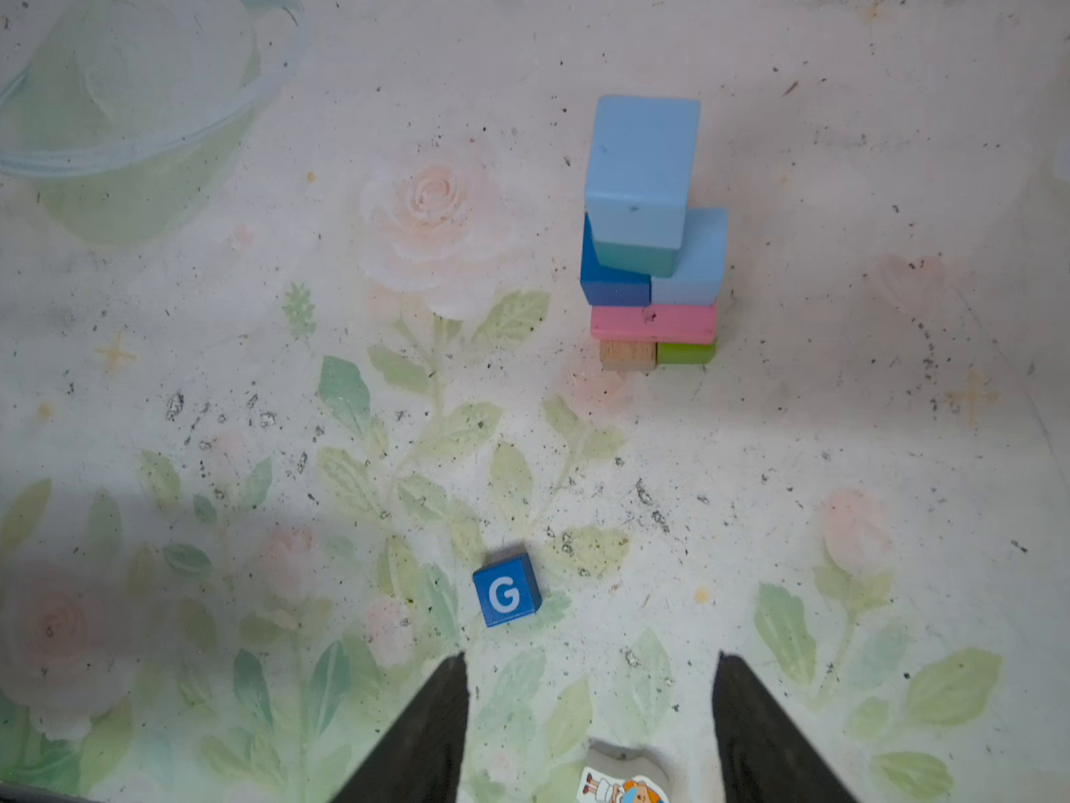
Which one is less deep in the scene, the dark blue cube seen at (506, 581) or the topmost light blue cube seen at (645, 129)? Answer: topmost light blue cube
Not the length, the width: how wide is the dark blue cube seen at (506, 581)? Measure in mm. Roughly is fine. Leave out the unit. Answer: 33
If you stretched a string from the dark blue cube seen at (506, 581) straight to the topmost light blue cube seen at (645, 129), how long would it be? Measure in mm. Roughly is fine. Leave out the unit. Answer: 209
